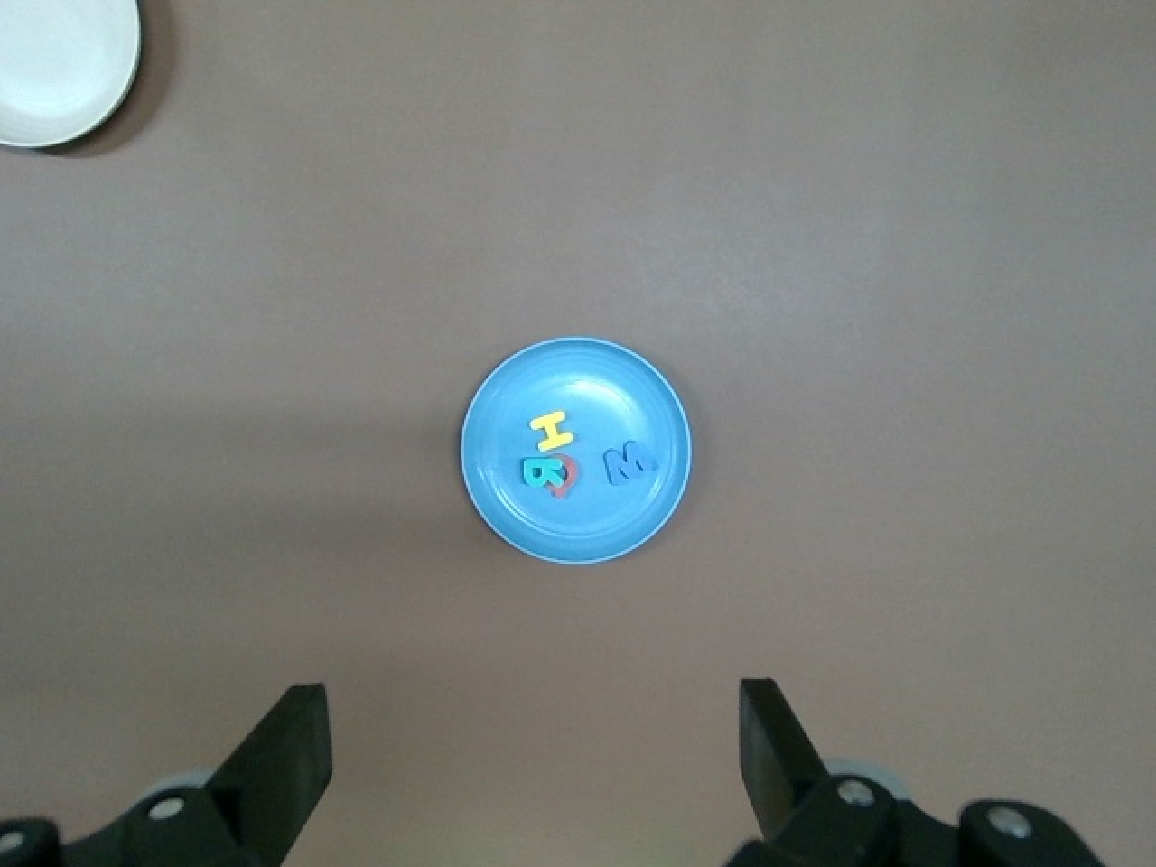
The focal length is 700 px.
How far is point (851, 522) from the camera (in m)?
0.627
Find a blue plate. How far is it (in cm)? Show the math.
Pixel: (575, 432)
Opposite edges: (461, 450), (690, 450)
Size in pixels = 690 − 461 = 229 px
Actual size ≈ 19.8 cm
Depth = focal length × actual size ÷ size in pixels = 700 × 19.8 ÷ 229 = 60.5 cm
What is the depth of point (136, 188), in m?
0.600
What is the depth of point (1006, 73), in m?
0.573
